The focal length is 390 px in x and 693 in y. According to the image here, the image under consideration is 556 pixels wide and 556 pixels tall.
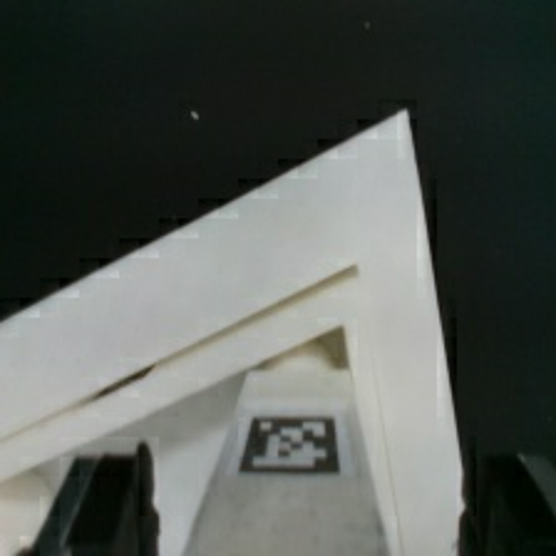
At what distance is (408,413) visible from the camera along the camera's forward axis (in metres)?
0.115

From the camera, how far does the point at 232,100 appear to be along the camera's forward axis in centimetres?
14.2

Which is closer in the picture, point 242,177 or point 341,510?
point 341,510

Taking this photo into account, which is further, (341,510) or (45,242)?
(45,242)

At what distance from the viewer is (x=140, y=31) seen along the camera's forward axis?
0.143m

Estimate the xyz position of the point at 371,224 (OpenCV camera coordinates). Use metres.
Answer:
(0.026, -0.008, 0.113)

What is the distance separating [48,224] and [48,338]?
0.038 meters

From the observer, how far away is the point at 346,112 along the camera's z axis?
13.9cm

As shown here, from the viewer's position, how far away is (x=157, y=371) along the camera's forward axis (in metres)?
0.121

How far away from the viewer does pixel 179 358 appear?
12.0cm

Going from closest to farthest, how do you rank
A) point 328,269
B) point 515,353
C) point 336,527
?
point 336,527 → point 328,269 → point 515,353

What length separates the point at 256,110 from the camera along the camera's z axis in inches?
5.58

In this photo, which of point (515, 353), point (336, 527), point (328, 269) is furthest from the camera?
point (515, 353)

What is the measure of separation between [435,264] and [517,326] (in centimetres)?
3.1

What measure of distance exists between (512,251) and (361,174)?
0.064 m

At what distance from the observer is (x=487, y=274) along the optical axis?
0.455ft

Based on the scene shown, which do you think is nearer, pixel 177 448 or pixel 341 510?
pixel 341 510

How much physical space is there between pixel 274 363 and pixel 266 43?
0.065 metres

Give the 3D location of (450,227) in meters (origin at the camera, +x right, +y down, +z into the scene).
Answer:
(0.059, -0.009, 0.139)

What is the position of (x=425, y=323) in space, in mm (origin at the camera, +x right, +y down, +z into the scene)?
(41, 8, 113)

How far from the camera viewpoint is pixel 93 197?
0.486 feet

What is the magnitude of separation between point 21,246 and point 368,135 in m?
0.132

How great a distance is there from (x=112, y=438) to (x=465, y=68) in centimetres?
14.9
